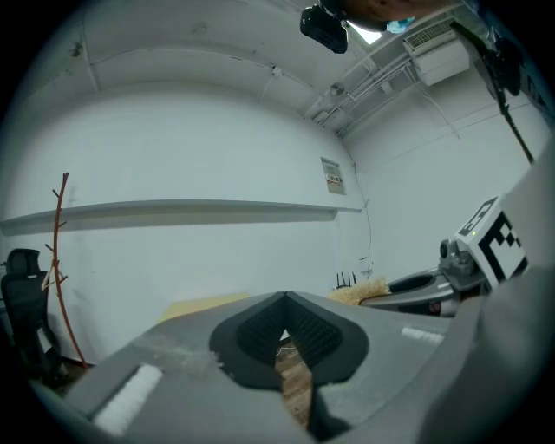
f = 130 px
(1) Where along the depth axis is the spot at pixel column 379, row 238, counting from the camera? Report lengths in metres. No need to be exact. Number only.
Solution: 1.72
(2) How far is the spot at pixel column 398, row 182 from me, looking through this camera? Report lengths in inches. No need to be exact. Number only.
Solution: 57
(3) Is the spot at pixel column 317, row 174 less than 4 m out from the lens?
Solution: yes
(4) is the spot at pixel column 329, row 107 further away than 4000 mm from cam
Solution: no
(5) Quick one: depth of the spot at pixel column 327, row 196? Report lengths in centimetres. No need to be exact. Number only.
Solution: 151
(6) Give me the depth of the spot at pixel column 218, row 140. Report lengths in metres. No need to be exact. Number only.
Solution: 0.99
